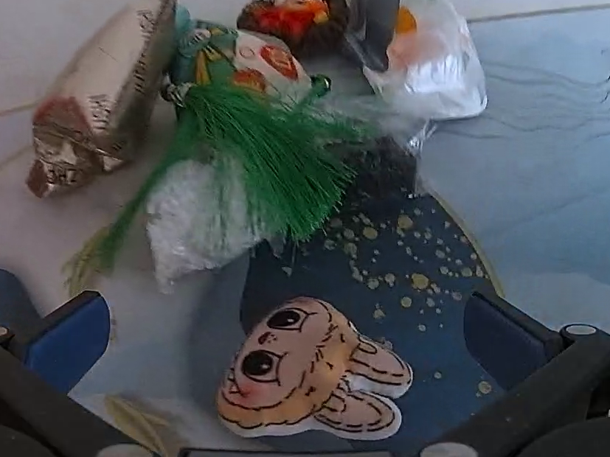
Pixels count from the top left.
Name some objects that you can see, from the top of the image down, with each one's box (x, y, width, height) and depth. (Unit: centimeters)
1. green tassel: [66, 83, 301, 210]; 20.2 cm
2. cartoon rabbit plush toy: [217, 297, 195, 143]; 15.8 cm

